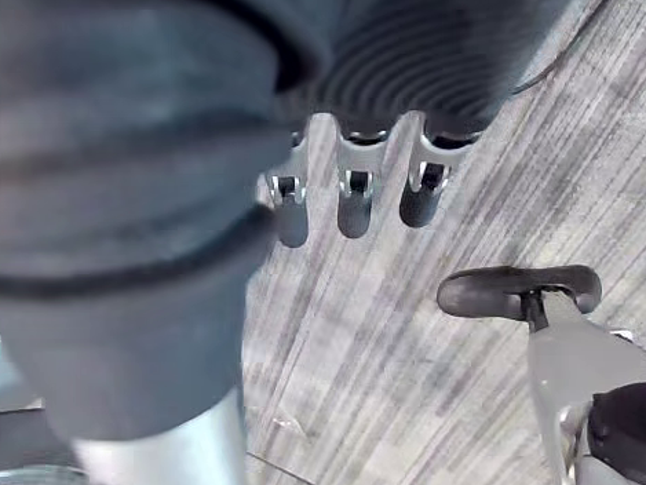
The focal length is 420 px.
the camera and the surface at (357, 256) more than 28 cm apart? (Y/N)
Y
Please tell me the depth of the surface at (405, 233) as seen from the camera.
approximately 52.6 cm
Which is the more distant of the surface at (609, 157) and the surface at (426, 318)?
the surface at (426, 318)
how about the surface at (488, 347), is it farther than 40 cm from the camera
(Y/N)
Y
